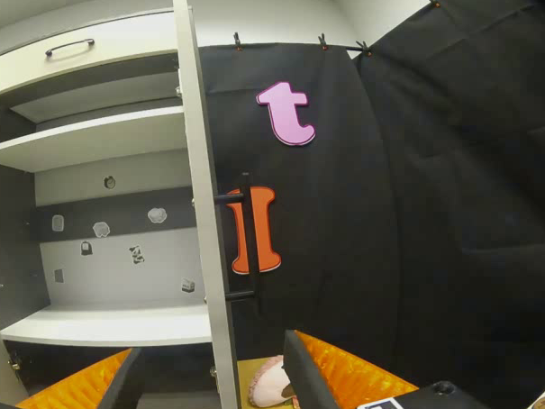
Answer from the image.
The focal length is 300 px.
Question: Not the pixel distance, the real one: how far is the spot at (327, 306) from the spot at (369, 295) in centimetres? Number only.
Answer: 9.7

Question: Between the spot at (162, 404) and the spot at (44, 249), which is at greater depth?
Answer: spot at (44, 249)

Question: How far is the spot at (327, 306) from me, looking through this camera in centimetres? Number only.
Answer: 54.6

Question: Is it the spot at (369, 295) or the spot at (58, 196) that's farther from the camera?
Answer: spot at (369, 295)

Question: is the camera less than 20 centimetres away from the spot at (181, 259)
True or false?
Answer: False

